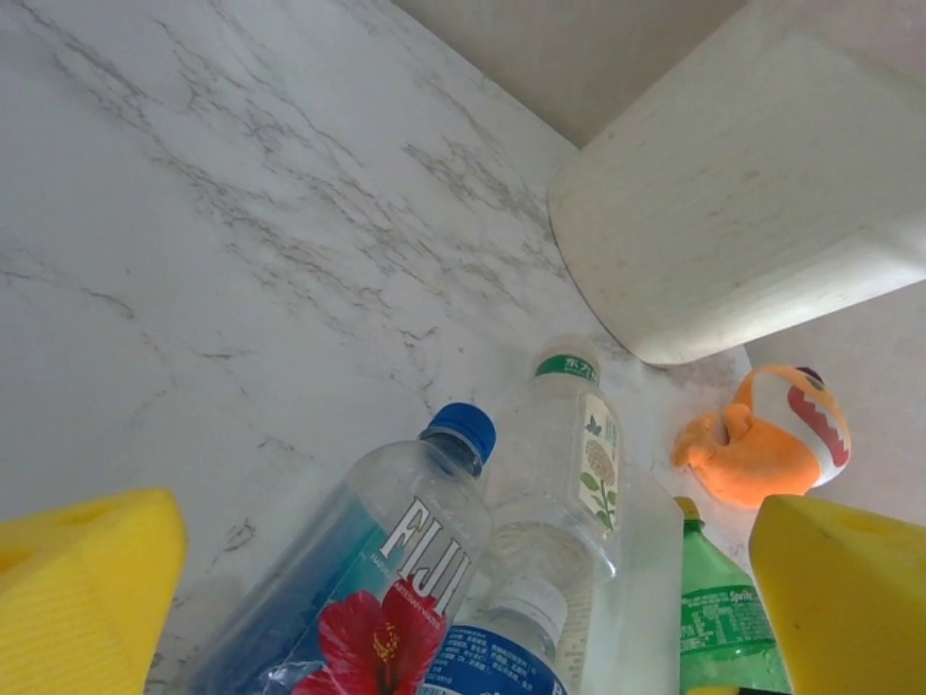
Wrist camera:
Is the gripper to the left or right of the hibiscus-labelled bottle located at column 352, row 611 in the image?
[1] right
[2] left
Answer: 1
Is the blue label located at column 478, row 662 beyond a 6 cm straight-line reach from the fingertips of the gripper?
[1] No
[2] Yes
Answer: 2
